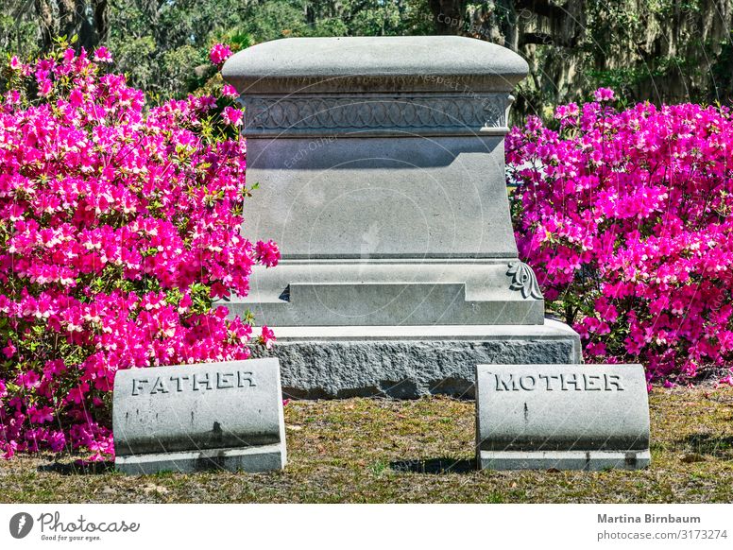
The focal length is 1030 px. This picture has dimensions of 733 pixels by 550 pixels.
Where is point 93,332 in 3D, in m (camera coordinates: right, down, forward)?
(-1.49, 0.31, 5.60)

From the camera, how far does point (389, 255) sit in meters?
7.24

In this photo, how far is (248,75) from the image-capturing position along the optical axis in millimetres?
7158

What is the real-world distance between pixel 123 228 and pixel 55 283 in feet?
1.55

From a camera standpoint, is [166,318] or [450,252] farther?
[450,252]

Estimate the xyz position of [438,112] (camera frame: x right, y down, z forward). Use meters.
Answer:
(0.51, -1.14, 7.23)

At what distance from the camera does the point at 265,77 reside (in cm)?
716

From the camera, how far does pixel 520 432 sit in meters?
4.89

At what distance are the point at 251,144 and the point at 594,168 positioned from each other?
8.74ft

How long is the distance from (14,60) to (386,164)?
8.60ft

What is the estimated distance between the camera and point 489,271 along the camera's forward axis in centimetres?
716

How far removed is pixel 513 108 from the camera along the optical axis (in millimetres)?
19245

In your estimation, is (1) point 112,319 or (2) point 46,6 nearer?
(1) point 112,319

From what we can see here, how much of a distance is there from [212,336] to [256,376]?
1.16 metres

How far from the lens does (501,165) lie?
730 centimetres

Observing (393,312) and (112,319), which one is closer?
(112,319)

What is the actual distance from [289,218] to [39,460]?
2.61 m

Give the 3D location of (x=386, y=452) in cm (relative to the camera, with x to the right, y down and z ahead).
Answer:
(11, 96, 554)

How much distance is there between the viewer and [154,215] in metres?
6.39

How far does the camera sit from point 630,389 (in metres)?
4.93

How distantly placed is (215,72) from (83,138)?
52.1ft

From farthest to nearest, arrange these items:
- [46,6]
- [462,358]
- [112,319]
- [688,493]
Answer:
1. [46,6]
2. [462,358]
3. [112,319]
4. [688,493]

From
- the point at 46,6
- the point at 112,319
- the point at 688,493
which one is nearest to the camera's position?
the point at 688,493
